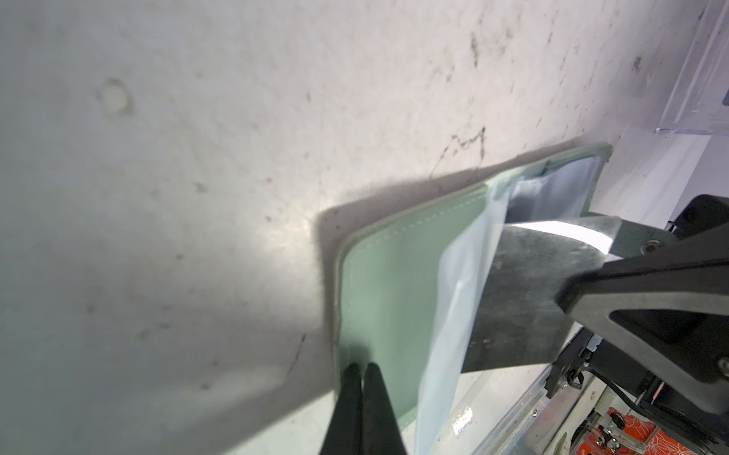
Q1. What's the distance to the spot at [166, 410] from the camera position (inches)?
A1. 2.5 in

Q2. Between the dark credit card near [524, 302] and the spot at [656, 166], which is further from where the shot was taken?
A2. the spot at [656, 166]

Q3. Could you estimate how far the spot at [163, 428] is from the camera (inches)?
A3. 2.5 in

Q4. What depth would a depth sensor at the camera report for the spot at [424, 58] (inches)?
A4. 2.5 in

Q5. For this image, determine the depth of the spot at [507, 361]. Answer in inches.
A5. 5.7 in

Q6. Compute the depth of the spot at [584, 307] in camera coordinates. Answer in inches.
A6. 4.9 in

